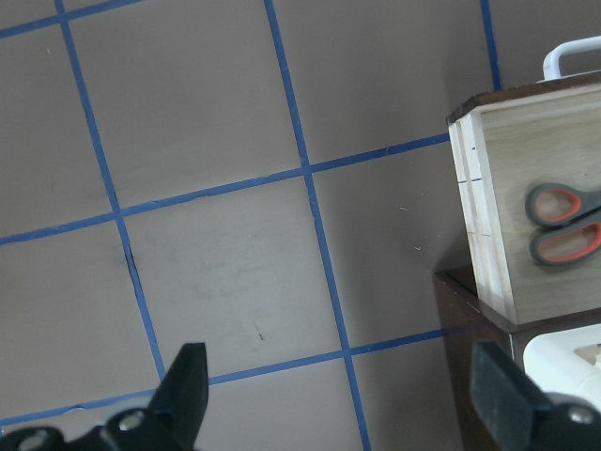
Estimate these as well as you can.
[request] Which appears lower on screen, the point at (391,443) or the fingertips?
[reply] the point at (391,443)
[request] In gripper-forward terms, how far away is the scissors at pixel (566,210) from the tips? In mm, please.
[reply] around 245 millimetres
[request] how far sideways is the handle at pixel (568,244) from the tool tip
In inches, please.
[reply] 9.3 inches right
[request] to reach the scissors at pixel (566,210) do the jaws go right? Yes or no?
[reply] yes
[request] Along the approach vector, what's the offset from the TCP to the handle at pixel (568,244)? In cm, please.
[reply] around 24.8 centimetres
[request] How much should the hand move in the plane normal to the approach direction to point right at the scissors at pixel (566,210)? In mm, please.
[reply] 231 millimetres right and 46 millimetres up
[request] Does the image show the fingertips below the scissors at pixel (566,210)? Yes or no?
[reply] yes
